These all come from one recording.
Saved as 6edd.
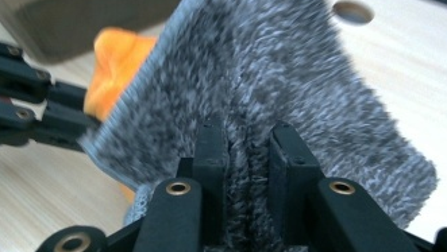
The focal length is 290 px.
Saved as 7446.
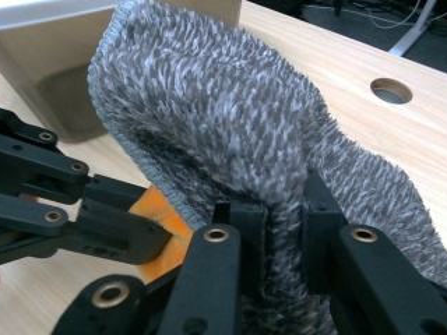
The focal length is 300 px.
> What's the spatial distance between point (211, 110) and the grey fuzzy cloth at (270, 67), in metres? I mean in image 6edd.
0.03 m
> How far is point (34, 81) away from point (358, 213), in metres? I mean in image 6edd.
0.17 m
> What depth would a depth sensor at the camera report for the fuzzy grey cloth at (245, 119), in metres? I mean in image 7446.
0.09 m
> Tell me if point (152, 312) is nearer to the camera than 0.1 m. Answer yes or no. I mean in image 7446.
yes
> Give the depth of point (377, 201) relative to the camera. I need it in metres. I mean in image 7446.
0.12 m
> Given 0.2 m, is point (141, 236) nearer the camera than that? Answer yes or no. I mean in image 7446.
yes
